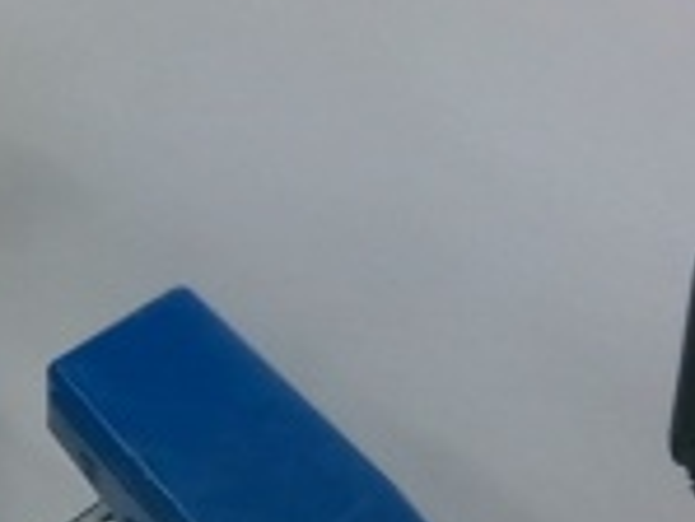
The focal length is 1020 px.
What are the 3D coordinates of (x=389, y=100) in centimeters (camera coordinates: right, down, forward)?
(1.0, -4.1, 26.2)

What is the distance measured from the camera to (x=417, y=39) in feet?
0.924

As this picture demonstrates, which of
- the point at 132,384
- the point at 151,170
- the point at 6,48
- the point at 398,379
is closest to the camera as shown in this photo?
the point at 132,384

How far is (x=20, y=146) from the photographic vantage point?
0.242 metres

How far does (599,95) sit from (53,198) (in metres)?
0.140

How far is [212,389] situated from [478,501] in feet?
0.248

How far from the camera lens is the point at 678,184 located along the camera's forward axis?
245 millimetres

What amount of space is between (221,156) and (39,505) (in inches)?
3.93

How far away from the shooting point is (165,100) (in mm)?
258

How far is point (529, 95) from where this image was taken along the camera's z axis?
266mm

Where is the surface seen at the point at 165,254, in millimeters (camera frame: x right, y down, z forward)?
(-40, -2, 220)

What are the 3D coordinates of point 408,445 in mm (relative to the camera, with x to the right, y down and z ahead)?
(10, 34, 190)

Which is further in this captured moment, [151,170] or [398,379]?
[151,170]

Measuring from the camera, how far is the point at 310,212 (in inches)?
9.14

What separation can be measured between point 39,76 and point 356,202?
0.096 meters

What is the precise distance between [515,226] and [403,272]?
0.030 meters

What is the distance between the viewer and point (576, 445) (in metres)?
0.192

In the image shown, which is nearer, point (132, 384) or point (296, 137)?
point (132, 384)

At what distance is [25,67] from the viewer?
0.868 feet

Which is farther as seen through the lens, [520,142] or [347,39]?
[347,39]

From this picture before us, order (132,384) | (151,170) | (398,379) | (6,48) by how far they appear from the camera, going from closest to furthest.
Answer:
(132,384) → (398,379) → (151,170) → (6,48)

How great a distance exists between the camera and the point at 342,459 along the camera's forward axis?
0.119 metres

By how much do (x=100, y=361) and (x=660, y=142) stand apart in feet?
0.567
